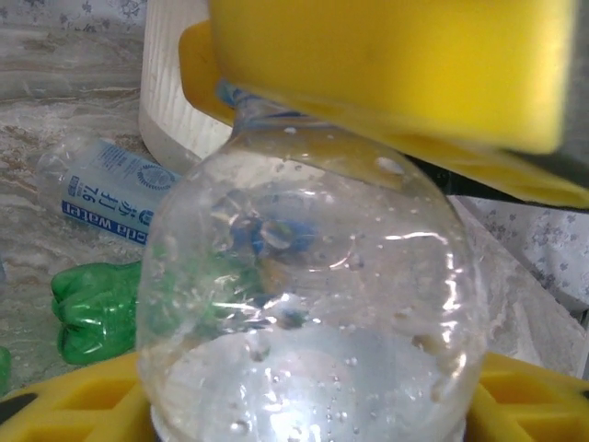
Prompt: From the camera's point of view, is point x=438, y=199 or point x=537, y=351 farther away?
Response: Point x=537, y=351.

Prompt: From the camera's point of view, is point x=49, y=263 or point x=150, y=55 farther away?
Response: Point x=150, y=55.

Prompt: From the camera's point of view, is point x=136, y=100 or point x=88, y=373 farther away?
Response: Point x=136, y=100.

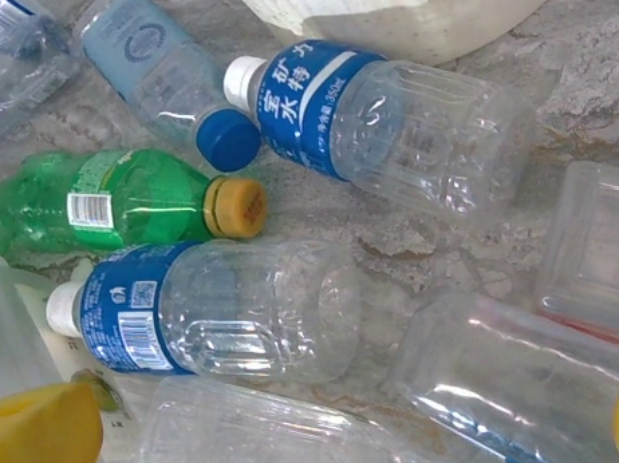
Prompt: From the camera's point of view, is point x=441, y=347 or point x=560, y=2 farther away?
Response: Point x=560, y=2.

Prompt: From the camera's point of view, is point x=393, y=181 or point x=322, y=200 farther away?
Response: Point x=322, y=200.

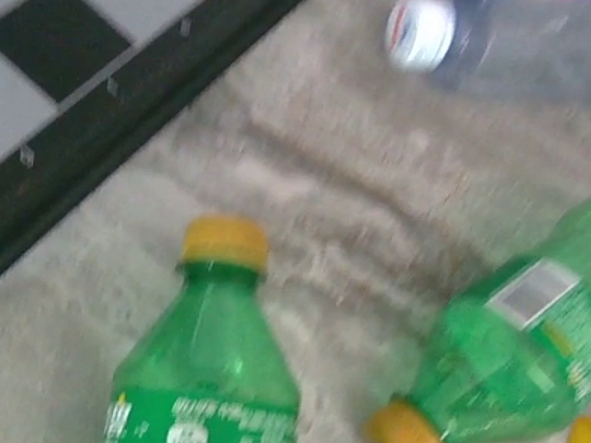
Prompt: From the camera's point of view, is point x=5, y=53 or point x=447, y=231 farther away?
Response: Point x=447, y=231.

Prompt: From the camera's point of view, is point x=474, y=172 or point x=68, y=33 farther away?
Response: Point x=474, y=172.

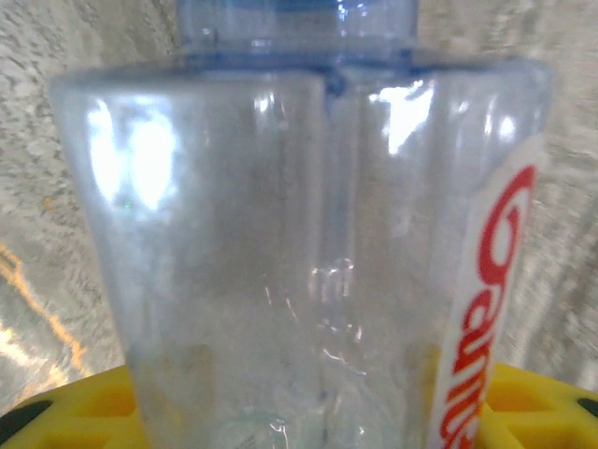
Prompt: From the camera's point of view, is point x=34, y=218 or point x=459, y=427 farther away?
Response: Point x=34, y=218.

Prompt: From the camera's point of view, is point x=150, y=36 or point x=547, y=103 farther away?
Response: Point x=547, y=103.

